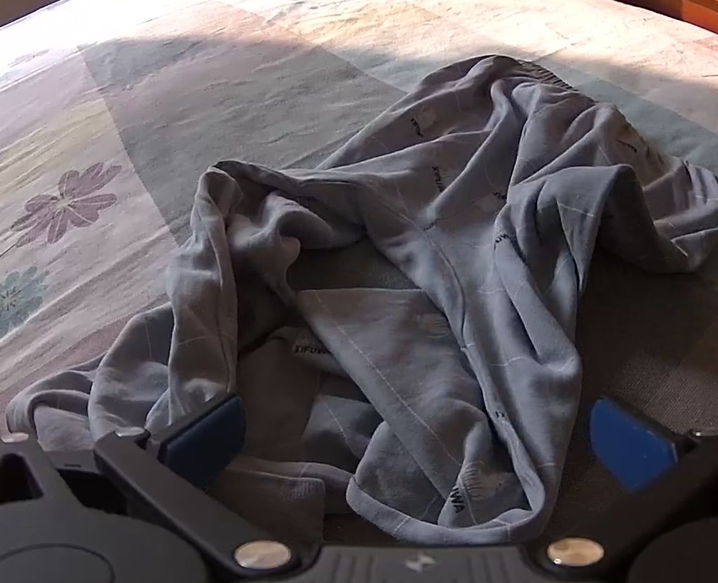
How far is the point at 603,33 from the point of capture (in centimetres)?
55.0

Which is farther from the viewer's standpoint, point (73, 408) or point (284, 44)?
point (284, 44)

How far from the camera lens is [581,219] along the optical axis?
25.0 centimetres

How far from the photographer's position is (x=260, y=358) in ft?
0.86

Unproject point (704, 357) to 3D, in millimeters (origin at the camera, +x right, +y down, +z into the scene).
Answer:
(188, 38, 246)

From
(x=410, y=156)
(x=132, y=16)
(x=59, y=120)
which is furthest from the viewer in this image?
(x=132, y=16)

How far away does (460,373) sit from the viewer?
239 millimetres

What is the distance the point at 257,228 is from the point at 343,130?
176 mm

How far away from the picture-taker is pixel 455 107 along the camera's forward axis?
40.6 centimetres

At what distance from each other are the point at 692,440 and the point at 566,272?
0.17 meters

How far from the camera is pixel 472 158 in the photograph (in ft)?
1.15

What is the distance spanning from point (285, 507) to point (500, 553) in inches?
6.36

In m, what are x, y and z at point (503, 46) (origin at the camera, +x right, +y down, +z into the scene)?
(0.156, -0.273, 0.531)

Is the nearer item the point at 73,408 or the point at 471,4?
the point at 73,408

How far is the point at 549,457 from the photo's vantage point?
0.21 meters

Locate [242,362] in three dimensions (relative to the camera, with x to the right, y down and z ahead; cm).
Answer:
(-5.8, 3.5, 25.8)

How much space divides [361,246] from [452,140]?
0.11 meters

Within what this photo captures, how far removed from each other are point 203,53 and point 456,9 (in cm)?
33.2

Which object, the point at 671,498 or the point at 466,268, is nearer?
the point at 671,498

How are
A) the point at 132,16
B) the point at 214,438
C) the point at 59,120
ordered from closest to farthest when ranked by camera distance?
the point at 214,438 < the point at 59,120 < the point at 132,16

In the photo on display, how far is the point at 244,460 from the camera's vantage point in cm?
21.7

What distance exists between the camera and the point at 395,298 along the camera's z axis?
0.27 metres

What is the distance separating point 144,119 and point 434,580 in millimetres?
518
